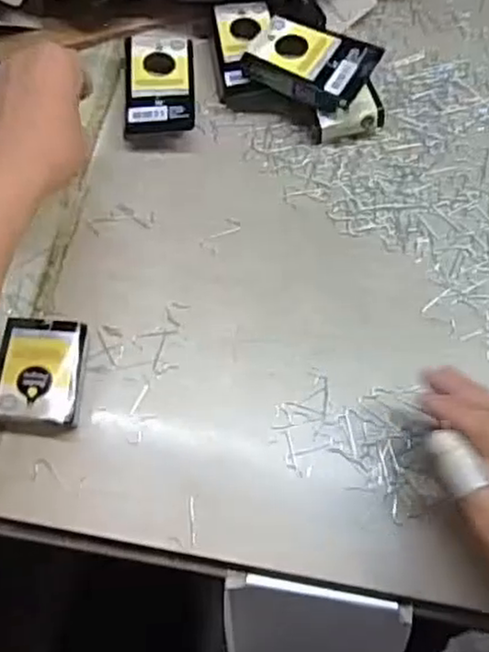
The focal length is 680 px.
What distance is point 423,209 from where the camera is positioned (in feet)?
1.787

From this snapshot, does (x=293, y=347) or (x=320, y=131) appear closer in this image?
(x=293, y=347)

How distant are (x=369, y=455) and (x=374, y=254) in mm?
159

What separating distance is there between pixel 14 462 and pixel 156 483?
0.315 ft

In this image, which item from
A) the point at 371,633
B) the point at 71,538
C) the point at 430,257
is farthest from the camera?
the point at 430,257

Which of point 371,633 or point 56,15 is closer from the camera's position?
point 371,633

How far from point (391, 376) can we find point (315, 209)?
0.492 feet

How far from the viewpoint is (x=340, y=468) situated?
44.4 cm

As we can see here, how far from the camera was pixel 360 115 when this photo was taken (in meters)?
0.559

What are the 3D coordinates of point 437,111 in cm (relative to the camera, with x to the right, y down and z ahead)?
(16.0, -17.5, 59.3)

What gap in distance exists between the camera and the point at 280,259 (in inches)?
20.48

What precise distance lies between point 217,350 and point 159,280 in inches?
2.87

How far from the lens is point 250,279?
1.679ft

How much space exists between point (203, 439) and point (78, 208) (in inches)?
8.35

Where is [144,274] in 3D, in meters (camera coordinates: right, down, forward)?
(-0.074, -0.037, 0.512)

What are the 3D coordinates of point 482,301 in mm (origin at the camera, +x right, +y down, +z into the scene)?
(172, -17, 503)

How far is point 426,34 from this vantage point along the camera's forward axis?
637mm

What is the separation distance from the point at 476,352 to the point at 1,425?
0.332 m

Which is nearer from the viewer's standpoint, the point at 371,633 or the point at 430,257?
the point at 371,633

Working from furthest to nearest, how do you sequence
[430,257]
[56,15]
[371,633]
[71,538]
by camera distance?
[56,15]
[430,257]
[371,633]
[71,538]

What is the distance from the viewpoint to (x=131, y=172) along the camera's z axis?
554 mm

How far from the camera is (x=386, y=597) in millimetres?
410

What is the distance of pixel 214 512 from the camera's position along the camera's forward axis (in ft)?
1.399
